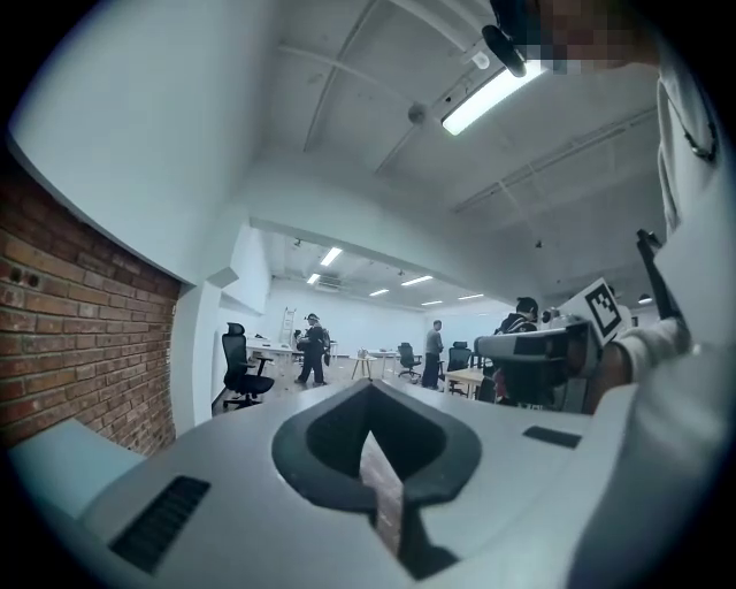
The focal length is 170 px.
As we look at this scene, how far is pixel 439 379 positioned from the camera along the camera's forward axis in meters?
3.854

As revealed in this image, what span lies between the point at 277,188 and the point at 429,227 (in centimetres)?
207.2

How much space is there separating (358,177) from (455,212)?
76.84 inches

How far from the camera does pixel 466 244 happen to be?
2868 mm

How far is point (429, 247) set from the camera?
7.792ft

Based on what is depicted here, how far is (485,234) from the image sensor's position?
3325 mm

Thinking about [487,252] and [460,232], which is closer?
[460,232]

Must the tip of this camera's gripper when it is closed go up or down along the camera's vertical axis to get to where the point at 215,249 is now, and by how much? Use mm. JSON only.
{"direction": "up", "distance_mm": 405}

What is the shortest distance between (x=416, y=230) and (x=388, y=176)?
878mm

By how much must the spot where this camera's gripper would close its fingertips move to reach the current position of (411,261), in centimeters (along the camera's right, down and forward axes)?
(54.2, -46.8, 205.8)

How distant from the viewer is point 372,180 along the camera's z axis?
2.034m

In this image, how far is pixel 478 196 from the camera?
2331 mm

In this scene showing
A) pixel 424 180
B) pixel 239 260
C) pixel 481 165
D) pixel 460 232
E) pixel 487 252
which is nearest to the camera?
pixel 239 260

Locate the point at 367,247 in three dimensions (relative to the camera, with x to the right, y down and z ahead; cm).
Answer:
(-1.0, -51.1, 188.1)

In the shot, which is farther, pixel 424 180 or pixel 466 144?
pixel 424 180

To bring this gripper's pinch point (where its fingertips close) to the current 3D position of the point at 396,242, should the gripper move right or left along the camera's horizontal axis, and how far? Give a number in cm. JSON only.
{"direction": "right", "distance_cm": 33.8}

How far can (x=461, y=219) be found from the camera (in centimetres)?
289.0

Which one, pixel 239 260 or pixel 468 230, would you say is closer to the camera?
pixel 239 260

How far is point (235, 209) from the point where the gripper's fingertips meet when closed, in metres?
1.757

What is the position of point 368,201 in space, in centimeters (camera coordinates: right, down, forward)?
(0.3, -112.8, 197.4)

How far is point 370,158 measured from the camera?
6.181ft

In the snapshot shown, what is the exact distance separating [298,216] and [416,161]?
1.736m

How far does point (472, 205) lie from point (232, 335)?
422.4 cm

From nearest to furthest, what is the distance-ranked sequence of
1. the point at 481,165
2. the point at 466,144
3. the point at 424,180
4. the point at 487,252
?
the point at 466,144
the point at 481,165
the point at 424,180
the point at 487,252

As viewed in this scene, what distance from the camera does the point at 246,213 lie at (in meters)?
1.278

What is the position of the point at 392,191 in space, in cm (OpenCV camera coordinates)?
(33.7, -141.5, 217.7)

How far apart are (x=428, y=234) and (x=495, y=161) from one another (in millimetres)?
1410
